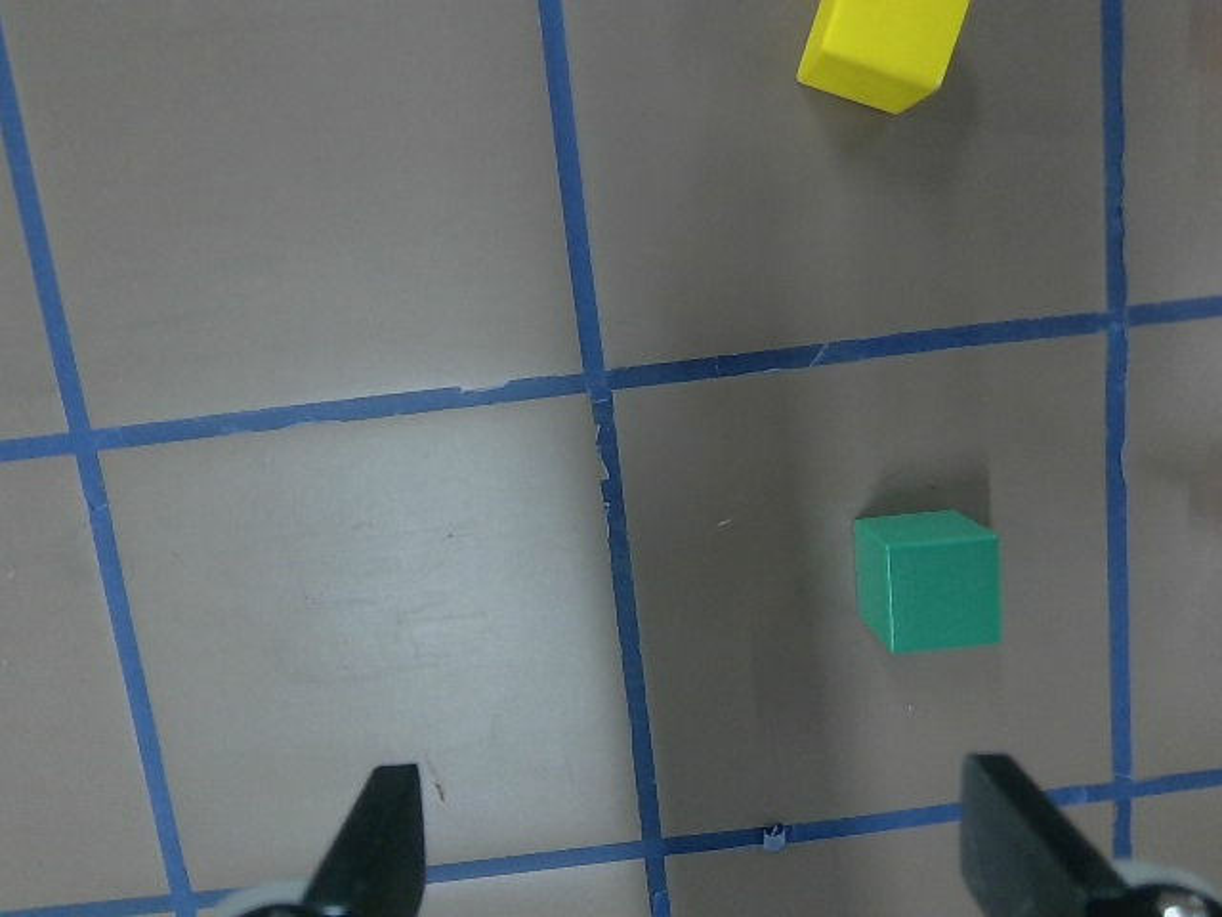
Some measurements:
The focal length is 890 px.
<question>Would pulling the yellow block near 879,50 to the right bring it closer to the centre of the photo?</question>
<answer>no</answer>
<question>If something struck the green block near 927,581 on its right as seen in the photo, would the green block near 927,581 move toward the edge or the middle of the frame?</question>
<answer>the middle</answer>
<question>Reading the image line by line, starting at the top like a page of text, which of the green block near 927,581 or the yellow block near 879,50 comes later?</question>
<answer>the green block</answer>
